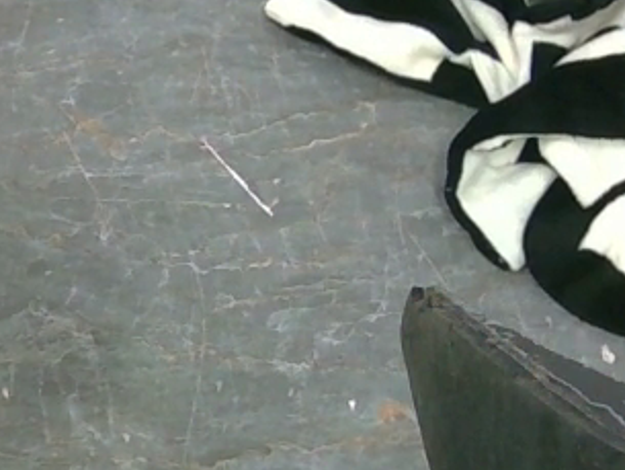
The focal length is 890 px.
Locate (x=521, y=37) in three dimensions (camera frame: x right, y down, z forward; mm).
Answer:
(123, -119, 560)

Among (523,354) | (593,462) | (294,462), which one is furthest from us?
(294,462)

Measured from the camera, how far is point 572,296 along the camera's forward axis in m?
0.52

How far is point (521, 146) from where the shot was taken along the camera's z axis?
0.53 m

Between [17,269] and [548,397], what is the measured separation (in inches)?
17.77

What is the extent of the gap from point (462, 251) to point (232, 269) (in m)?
0.13

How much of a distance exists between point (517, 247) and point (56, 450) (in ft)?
0.92

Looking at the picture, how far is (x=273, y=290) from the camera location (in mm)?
518

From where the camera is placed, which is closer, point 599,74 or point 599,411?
point 599,411

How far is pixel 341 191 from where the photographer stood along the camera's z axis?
0.55 metres

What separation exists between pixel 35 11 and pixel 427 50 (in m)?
0.27

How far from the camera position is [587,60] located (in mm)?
509

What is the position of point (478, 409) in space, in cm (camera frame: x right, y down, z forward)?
(2.1, 2.3, 12.2)

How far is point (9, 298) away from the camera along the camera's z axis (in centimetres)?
49.8

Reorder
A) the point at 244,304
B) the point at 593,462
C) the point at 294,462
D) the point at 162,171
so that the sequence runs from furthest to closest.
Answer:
the point at 162,171, the point at 244,304, the point at 294,462, the point at 593,462

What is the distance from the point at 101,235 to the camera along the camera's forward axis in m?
0.52

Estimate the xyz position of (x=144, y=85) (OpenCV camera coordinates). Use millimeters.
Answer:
(-111, -98, 571)

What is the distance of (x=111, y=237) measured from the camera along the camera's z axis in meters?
0.52

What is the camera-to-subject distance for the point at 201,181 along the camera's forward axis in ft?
1.78

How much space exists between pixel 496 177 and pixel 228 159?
158mm

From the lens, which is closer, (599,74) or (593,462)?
(593,462)

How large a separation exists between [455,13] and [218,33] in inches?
6.04

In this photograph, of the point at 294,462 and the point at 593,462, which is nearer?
the point at 593,462
